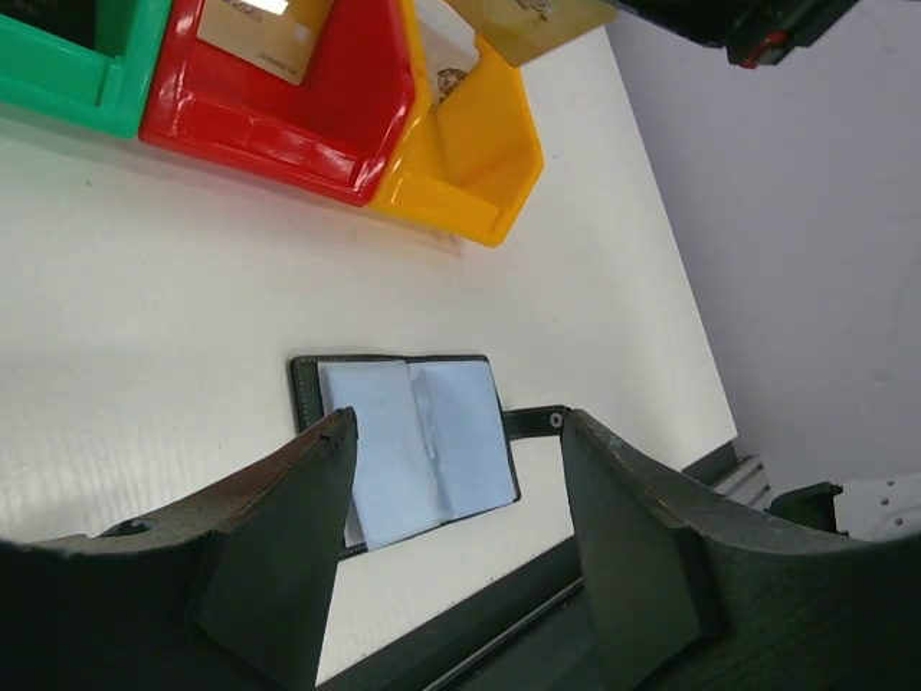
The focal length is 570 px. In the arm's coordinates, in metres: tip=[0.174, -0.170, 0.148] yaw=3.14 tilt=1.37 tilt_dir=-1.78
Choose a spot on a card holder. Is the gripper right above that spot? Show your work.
Card holder: at (452, 495)
Spot straight below the gripper: (228, 485)
Offset right in the image: about 0.128 m
Offset up in the image: about 0.009 m
Image right, in the arm's axes = (cos(yaw), sin(yaw)) = (cos(3.14), sin(3.14)) = (-1.000, 0.002)
Image up, in the arm's axes = (-sin(yaw), cos(yaw)) = (-0.002, -1.000)
Move = offset right * image right + offset up * image up = 0.128 * (-1.000, 0.002) + 0.009 * (-0.002, -1.000) = (-0.128, -0.009) m
Target = tip + move = (0.174, -0.170) + (-0.128, -0.009) = (0.046, -0.179) m
Distance to move = sqrt((-0.128)^2 + (-0.009)^2) = 0.128 m
Lined up (within 0.02 m)? 0.128 >= 0.02, so no
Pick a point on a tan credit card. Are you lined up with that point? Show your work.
Tan credit card: at (523, 29)
Spot straight below the gripper: (228, 485)
Offset right in the image: about 0.042 m
Offset up in the image: about 0.189 m
Image right, in the arm's axes = (cos(yaw), sin(yaw)) = (cos(3.14), sin(3.14)) = (-1.000, 0.002)
Image up, in the arm's axes = (-sin(yaw), cos(yaw)) = (-0.002, -1.000)
Move = offset right * image right + offset up * image up = 0.042 * (-1.000, 0.002) + 0.189 * (-0.002, -1.000) = (-0.042, -0.189) m
Target = tip + move = (0.174, -0.170) + (-0.042, -0.189) = (0.132, -0.359) m
Distance to move = sqrt((-0.042)^2 + (-0.189)^2) = 0.194 m
Lined up (within 0.02 m)? 0.194 >= 0.02, so no
